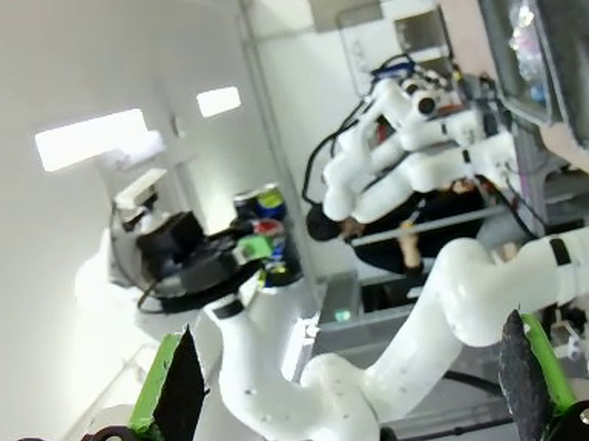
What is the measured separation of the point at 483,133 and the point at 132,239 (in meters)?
1.981

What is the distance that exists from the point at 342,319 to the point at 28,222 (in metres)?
3.975

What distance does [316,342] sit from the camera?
5.483 meters

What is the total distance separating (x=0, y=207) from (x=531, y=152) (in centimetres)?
204.9

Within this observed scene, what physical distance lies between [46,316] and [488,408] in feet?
10.873

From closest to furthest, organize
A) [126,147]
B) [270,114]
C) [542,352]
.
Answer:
[542,352], [126,147], [270,114]

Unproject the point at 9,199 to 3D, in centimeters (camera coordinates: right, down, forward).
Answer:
(-119.9, -7.4, 215.4)

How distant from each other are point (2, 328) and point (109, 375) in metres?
0.707

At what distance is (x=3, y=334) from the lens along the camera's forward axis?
76.69 inches

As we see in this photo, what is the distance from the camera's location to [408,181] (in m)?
2.047

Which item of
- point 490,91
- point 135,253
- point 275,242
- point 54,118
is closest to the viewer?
point 275,242

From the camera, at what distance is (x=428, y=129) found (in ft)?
6.977

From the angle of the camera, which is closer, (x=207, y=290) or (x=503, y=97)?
(x=207, y=290)

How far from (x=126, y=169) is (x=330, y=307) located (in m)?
3.458

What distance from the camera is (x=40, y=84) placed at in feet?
8.139

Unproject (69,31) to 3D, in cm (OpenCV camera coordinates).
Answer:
(-125.0, -102.6, 280.0)

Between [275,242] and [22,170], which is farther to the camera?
[22,170]

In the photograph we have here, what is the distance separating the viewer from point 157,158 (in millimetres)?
3569

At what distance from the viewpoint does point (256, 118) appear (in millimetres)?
5966

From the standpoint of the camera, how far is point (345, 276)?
21.200ft

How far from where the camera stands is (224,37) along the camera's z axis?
554.1 cm

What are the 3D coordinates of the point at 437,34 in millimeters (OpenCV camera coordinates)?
(1650, -2143, 6073)

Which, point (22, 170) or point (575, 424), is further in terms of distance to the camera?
point (22, 170)
